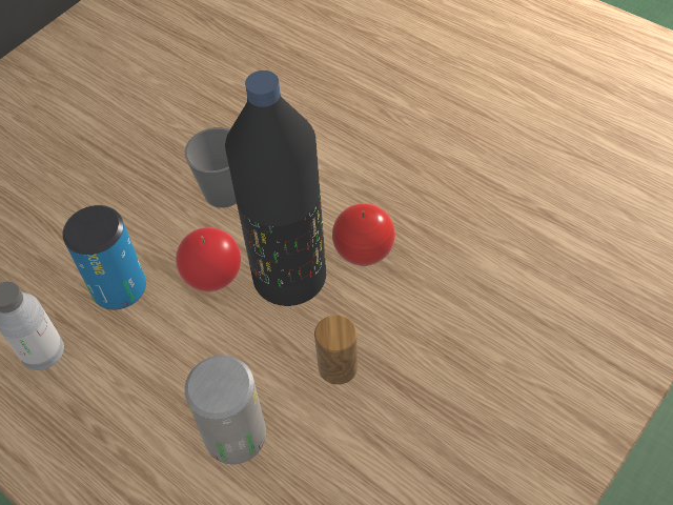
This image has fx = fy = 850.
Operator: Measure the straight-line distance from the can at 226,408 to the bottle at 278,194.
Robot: Around 208 mm.
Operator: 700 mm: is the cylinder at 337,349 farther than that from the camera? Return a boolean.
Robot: True
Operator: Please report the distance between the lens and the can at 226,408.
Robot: Its depth is about 780 mm.
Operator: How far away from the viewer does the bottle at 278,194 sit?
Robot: 814 mm, roughly.
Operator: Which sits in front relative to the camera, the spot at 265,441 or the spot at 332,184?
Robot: The spot at 265,441 is nearer the lens.
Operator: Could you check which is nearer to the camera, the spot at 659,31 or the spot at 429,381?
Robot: The nearer one is the spot at 429,381.
